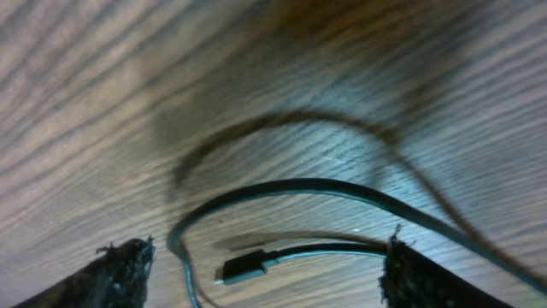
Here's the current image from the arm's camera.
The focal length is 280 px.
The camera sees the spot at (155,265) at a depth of 16.7 cm.
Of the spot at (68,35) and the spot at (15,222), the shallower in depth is the spot at (68,35).
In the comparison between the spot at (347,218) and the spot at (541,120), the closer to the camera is the spot at (541,120).
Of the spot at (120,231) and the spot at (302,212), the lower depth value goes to the spot at (302,212).
